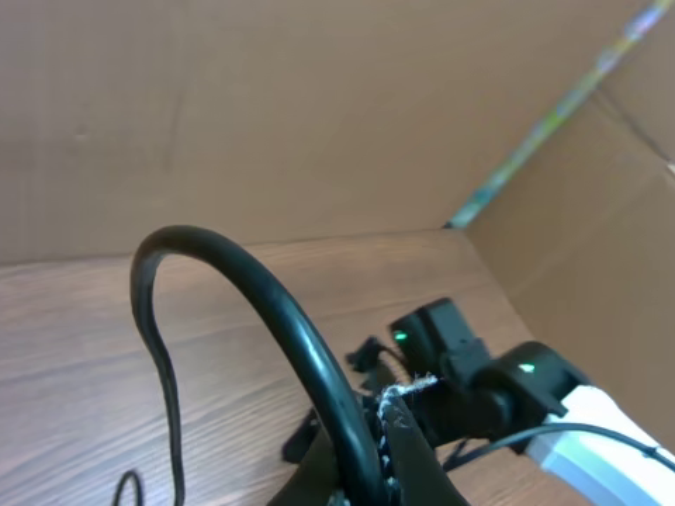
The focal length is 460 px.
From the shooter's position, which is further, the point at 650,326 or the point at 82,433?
the point at 650,326

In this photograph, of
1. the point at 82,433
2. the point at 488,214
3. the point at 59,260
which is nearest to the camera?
the point at 82,433

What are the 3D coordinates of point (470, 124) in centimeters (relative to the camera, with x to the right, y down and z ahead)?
(24.3, -23.4, 81.3)

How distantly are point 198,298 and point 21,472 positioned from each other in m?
0.30

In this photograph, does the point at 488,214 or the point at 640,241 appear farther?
the point at 488,214

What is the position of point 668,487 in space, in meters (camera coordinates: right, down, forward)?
(0.224, 0.159, 0.287)

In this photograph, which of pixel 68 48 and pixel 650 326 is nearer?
pixel 68 48

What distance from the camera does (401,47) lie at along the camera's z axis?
0.61 meters

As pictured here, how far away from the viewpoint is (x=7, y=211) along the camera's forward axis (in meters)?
0.58

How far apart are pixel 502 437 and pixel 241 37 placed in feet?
1.58

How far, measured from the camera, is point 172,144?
1.965ft

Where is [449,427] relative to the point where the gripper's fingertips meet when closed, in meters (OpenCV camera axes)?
(0.093, 0.124, 0.308)

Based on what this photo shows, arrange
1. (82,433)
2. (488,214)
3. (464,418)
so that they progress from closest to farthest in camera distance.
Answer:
(464,418), (82,433), (488,214)

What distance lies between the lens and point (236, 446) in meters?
0.61

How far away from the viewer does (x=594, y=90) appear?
84.1 centimetres

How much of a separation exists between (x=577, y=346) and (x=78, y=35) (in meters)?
0.98

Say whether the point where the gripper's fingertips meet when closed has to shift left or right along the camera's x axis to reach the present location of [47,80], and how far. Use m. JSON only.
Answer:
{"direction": "left", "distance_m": 0.295}

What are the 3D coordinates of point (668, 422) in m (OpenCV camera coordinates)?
(0.616, 0.316, 0.790)

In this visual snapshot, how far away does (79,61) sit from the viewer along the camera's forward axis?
18.69 inches

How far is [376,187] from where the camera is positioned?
0.86 meters

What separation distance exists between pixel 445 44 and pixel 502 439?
1.720ft

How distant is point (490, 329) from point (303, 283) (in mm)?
425

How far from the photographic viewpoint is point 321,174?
0.76 m

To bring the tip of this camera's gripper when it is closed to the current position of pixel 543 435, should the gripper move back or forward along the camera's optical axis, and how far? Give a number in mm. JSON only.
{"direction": "forward", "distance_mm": 233}

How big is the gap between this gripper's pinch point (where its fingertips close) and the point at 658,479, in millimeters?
313

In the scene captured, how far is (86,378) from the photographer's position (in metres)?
0.59

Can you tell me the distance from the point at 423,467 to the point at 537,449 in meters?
0.33
